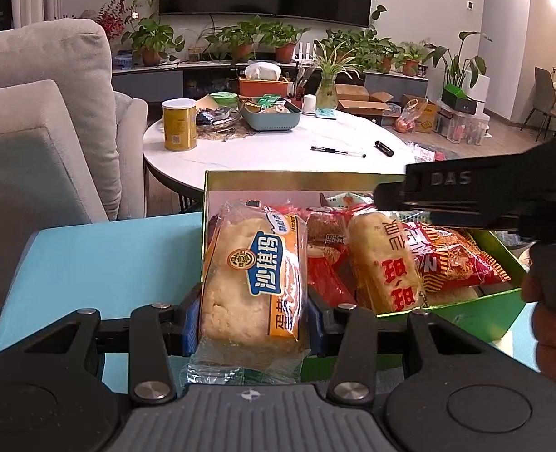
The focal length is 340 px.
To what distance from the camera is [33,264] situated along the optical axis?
28.6 cm

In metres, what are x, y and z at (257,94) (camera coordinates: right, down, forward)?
(-0.066, -0.455, 1.119)

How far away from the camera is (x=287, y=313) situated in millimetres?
124

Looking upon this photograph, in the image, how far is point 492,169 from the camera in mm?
115

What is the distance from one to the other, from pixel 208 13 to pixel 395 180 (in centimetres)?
219.4

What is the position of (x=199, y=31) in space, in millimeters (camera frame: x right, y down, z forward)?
(-523, -1350, 2049)

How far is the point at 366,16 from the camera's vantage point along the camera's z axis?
2.28 meters

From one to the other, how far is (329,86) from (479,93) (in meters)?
2.40

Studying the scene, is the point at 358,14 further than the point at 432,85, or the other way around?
the point at 432,85

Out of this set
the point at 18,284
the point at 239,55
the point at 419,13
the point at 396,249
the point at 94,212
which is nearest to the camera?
the point at 396,249

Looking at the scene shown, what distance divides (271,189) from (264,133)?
61.8 cm

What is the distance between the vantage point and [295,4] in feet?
6.85

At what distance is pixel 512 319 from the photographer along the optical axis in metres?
0.25

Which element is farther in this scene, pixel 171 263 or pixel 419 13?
pixel 419 13

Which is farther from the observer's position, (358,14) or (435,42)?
(435,42)

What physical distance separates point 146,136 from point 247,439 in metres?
0.93

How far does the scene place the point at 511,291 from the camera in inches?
8.70

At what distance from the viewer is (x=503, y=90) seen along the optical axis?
133.09 inches

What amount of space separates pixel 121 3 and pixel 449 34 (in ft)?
9.35

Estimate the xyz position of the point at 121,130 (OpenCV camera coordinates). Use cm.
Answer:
(-34.3, -21.1, 67.3)

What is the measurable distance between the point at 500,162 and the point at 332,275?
0.483ft

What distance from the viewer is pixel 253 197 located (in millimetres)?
367

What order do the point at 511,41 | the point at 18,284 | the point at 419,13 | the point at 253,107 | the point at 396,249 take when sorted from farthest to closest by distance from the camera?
the point at 511,41
the point at 419,13
the point at 253,107
the point at 18,284
the point at 396,249
